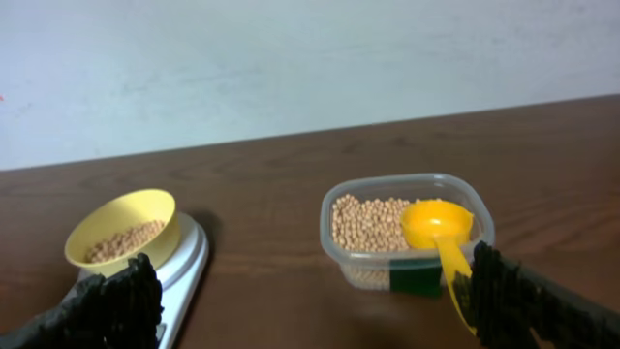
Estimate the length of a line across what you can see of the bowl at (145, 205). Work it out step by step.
Real span ≈ 12.1 cm
Opposite edges: (66, 244), (177, 223)
Span in pixels = √((177 - 66)² + (244 - 223)²) = 113 px
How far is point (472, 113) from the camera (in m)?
0.624
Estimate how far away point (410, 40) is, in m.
0.562
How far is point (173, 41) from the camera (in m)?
0.566
